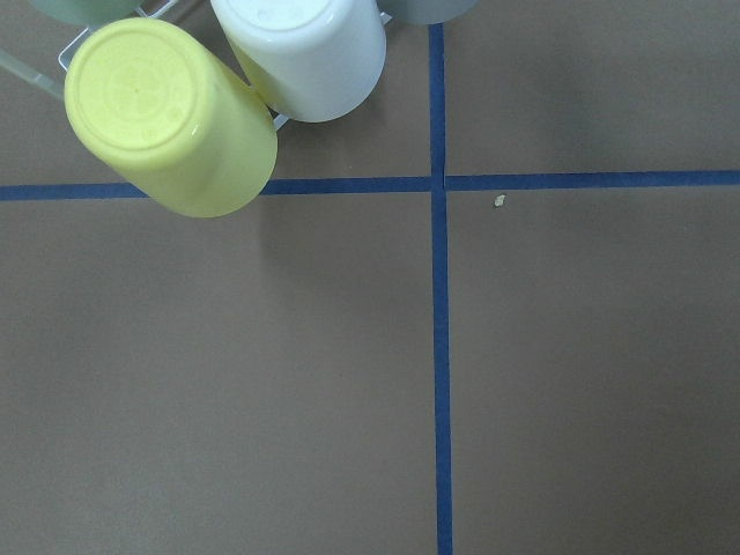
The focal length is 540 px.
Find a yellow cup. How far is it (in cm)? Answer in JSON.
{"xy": [157, 109], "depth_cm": 19.5}
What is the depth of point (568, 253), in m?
0.35
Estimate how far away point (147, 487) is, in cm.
35.4
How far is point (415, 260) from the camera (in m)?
0.35
